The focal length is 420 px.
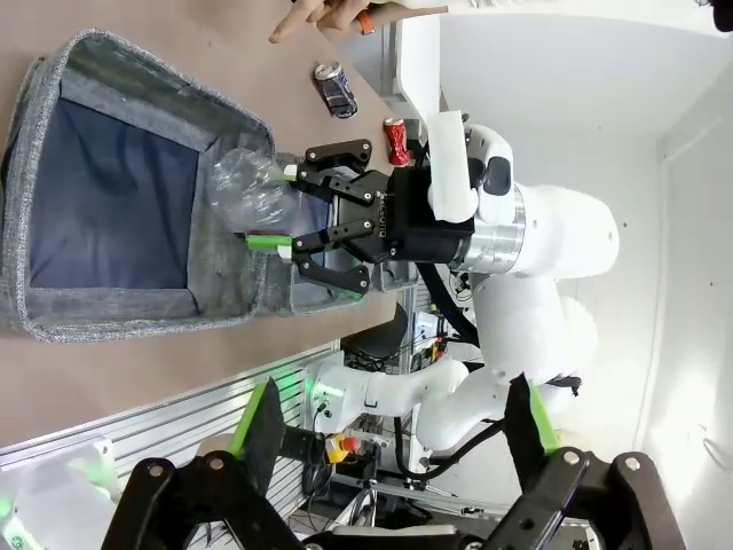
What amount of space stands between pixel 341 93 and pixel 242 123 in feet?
1.133

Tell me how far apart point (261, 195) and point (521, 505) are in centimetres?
30.2

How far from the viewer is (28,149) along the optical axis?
192 mm

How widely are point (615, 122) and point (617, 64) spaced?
0.886 m

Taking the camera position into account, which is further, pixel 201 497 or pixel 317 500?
pixel 317 500

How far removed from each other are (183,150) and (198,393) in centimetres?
43.7

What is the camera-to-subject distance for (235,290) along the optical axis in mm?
464

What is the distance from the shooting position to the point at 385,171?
1.091 metres

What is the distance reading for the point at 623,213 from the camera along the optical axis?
10.329 ft

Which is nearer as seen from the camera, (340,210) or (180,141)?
(340,210)

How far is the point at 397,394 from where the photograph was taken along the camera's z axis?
101.8 cm

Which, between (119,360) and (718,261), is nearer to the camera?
(119,360)

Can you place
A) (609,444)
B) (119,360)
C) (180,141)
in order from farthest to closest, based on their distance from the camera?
(609,444) → (180,141) → (119,360)

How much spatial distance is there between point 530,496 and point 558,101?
3.528m

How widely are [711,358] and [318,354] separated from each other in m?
2.472

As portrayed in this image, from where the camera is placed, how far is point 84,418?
31.4cm

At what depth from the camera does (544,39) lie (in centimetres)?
214.2

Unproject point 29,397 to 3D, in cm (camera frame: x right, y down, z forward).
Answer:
(-29.5, 10.0, 25.8)

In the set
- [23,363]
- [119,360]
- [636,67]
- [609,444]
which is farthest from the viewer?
[609,444]

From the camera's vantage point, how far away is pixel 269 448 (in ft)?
0.390

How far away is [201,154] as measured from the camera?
0.441 meters

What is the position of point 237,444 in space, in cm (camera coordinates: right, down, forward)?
(-3.6, 4.4, 10.3)

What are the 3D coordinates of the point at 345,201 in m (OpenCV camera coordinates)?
(-0.022, -0.068, 0.344)
